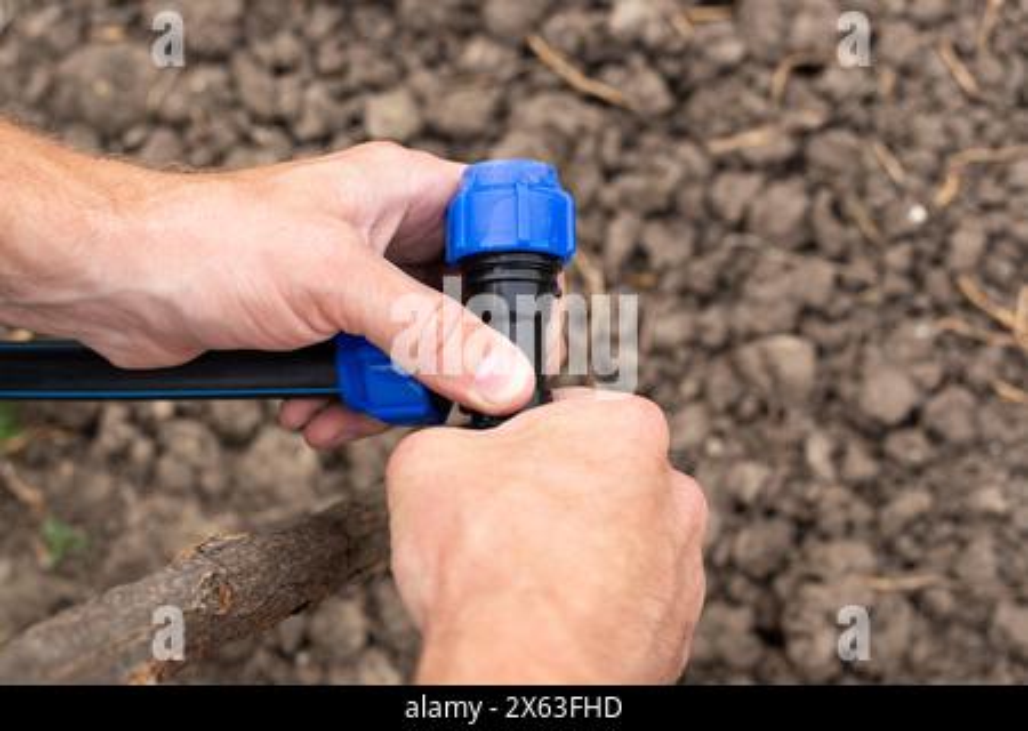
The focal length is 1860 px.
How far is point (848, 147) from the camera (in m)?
0.905
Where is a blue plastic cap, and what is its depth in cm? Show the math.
Position in the image: (510, 211)
Edge pixels: (448, 215), (574, 209)
Apparent size = √((574 − 448)² + (215 − 209)²) = 126 px
Actual size ≈ 4.3 cm
Depth = focal length × actual size ÷ apparent size = 1860 × 4.3 ÷ 126 = 63.5 cm
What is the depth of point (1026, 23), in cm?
93.7
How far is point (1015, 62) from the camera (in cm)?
92.7
